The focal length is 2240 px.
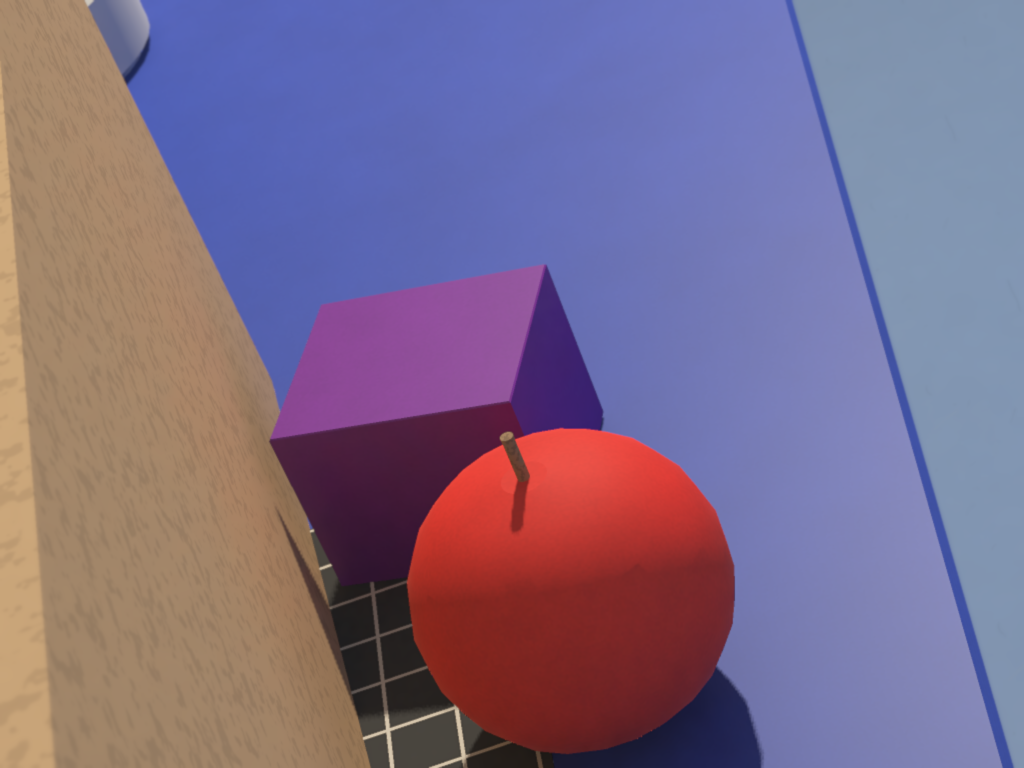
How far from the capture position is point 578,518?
40.7 centimetres

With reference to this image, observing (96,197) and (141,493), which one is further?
(96,197)

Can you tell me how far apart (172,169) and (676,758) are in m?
0.334

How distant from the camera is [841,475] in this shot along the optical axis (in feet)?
1.578

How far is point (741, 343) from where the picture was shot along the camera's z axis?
53.0 centimetres

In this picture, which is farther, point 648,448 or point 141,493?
point 648,448

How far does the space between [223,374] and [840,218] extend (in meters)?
0.166

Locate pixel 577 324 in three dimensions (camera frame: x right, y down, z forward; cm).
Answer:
(1.6, -1.5, 55.9)

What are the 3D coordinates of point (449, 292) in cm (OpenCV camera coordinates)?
(-1.4, -2.1, 50.4)

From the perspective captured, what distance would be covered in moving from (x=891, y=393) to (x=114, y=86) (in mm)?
189

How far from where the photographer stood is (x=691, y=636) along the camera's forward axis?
41.1 cm

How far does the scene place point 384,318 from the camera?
1.656 ft

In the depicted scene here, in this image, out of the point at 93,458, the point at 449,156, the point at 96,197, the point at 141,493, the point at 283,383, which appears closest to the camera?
the point at 93,458

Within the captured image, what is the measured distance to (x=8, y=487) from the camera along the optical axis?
0.854 ft

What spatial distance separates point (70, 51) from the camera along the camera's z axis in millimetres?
457

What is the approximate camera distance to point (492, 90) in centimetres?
67.3

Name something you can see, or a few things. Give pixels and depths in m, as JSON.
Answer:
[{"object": "block", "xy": [421, 405], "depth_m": 0.473}]

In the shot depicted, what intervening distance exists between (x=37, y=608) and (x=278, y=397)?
0.339 metres
